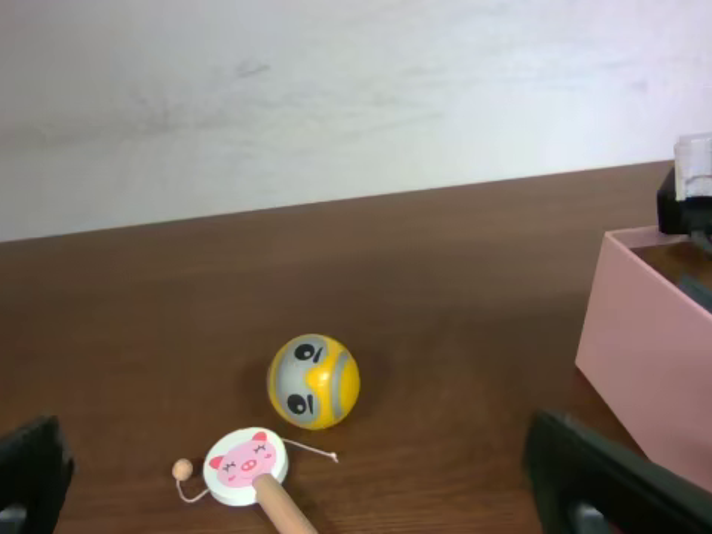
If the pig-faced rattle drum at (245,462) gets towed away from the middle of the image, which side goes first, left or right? Left.
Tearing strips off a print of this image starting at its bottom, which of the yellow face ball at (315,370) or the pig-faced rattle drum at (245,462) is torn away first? The pig-faced rattle drum.
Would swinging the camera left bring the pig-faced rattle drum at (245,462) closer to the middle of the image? Yes.
